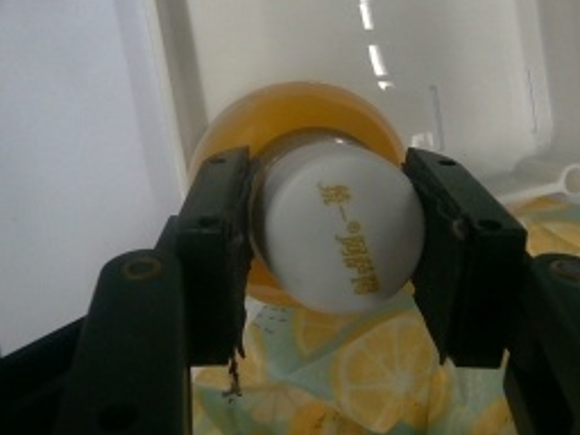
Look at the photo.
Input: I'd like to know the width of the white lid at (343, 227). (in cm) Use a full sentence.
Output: A grasp on the white lid at (343, 227) requires a jaw opening of about 3.0 cm.
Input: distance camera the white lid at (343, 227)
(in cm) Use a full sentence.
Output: Relative to the camera, the white lid at (343, 227) sits at a depth of 8.9 cm.
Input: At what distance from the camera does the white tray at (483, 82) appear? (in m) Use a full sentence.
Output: The z-distance from the camera to the white tray at (483, 82) is 0.261 m.
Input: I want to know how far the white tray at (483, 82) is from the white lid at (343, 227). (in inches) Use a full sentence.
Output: The Euclidean distance from the white tray at (483, 82) to the white lid at (343, 227) measures 8.1 in.
